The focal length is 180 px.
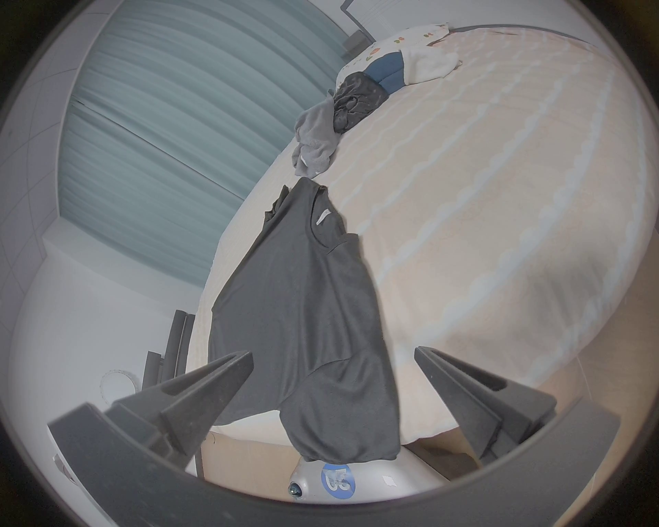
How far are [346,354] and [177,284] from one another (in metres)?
2.896

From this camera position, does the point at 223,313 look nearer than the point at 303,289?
No

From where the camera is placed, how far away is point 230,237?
103.6 centimetres

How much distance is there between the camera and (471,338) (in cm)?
10.4

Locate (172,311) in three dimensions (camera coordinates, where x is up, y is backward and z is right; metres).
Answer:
(-0.639, -1.865, -2.102)

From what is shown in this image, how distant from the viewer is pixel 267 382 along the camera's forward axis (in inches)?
9.33

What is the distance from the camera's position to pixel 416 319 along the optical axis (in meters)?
0.140

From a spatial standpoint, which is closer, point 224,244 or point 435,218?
point 435,218

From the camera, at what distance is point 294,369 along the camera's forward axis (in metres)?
0.209

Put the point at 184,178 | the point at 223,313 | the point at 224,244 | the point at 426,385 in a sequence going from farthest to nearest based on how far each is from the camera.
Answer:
1. the point at 184,178
2. the point at 224,244
3. the point at 223,313
4. the point at 426,385

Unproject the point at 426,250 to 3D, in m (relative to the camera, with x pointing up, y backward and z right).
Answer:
(0.012, -0.157, 0.094)

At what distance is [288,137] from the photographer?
130.4 cm

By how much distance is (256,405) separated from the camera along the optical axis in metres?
0.232

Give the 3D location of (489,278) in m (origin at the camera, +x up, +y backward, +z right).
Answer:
(-0.011, -0.108, 0.123)

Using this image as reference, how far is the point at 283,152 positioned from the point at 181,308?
239.4 centimetres

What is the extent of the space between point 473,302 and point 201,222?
220.6cm

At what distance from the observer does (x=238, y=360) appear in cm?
7.7

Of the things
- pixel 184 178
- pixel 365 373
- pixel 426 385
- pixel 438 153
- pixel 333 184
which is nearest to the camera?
pixel 426 385

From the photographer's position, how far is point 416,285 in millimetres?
153

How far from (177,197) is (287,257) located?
1903 millimetres

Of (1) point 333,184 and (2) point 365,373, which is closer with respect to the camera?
(2) point 365,373

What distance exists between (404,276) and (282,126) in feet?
5.365

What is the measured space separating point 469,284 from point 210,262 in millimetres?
2588
